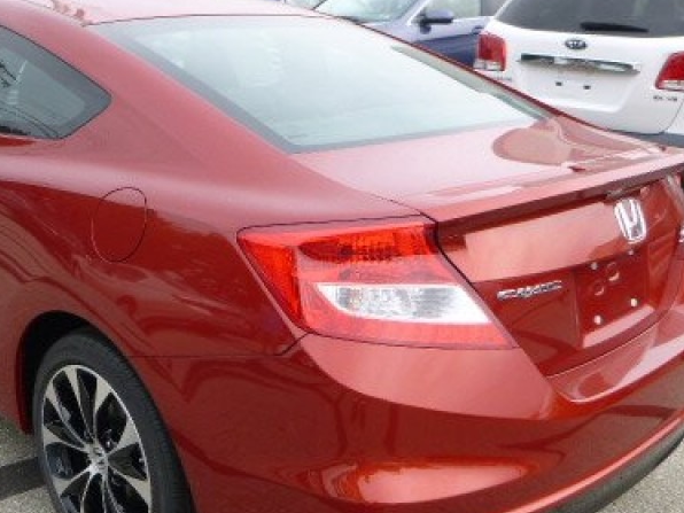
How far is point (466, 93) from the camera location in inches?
119

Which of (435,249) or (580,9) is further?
(580,9)

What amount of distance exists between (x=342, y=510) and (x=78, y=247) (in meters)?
0.95

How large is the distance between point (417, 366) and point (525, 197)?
0.47 meters

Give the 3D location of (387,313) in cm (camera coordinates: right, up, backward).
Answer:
(9, -12, -190)

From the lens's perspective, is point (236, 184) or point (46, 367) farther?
point (46, 367)

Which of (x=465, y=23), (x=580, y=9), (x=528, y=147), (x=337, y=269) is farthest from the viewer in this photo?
(x=465, y=23)

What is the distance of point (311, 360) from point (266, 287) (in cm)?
18

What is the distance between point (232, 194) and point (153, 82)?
536mm

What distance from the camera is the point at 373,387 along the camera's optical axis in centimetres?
185

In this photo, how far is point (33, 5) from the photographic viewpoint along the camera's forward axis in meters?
2.91

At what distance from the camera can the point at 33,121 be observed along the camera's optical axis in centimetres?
263

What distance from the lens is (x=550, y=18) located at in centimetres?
614

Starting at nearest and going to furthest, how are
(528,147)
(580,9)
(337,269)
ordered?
(337,269) < (528,147) < (580,9)

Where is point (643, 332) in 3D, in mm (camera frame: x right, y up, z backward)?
(751, -191, -2431)

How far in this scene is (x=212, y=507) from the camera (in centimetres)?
212

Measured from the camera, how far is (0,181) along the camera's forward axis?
2585 mm

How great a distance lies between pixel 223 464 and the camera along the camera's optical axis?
6.73 feet

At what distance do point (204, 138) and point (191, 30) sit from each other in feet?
2.56

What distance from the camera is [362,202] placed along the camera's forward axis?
1991 mm

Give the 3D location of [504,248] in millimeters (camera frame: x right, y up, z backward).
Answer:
(345, 17, -2046)

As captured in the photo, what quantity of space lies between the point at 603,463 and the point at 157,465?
1040mm

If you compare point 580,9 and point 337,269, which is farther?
point 580,9
